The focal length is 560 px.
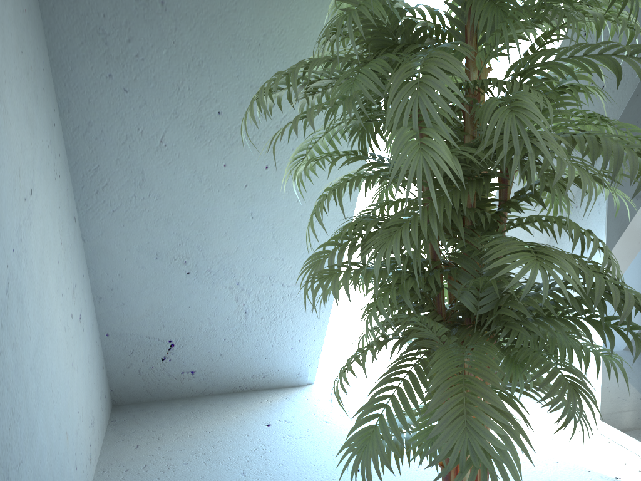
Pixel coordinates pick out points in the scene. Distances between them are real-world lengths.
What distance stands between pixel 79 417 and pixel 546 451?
75.1 inches

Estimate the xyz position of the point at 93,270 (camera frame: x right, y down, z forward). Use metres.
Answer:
(-0.95, 0.12, 2.32)

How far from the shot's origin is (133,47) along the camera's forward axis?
1.75 m

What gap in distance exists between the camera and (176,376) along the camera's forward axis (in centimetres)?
293

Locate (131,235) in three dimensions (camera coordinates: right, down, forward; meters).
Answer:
(-0.77, -0.02, 2.24)

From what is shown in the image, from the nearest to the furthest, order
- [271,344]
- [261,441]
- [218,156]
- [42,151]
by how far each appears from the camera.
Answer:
[42,151]
[218,156]
[261,441]
[271,344]

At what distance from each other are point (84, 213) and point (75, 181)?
154 mm

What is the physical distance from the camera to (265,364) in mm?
3032

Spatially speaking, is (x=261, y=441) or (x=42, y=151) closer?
(x=42, y=151)

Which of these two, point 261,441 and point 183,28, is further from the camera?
point 261,441

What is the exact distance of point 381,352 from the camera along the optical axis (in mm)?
3693

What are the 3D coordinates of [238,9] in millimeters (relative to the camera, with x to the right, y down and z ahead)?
(-256, -726, 1742)

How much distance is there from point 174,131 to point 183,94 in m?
0.15

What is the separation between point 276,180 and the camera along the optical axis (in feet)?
7.28

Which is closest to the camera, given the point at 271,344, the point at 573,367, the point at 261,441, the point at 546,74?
the point at 573,367

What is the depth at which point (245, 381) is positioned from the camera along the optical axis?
310 centimetres

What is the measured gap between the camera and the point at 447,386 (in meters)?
1.02

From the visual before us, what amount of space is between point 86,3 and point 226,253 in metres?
1.13

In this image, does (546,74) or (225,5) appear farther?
(225,5)

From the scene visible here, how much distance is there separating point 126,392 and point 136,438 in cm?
40

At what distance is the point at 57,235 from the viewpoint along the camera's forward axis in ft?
5.69

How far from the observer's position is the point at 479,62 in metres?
1.24

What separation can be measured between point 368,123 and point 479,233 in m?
0.39
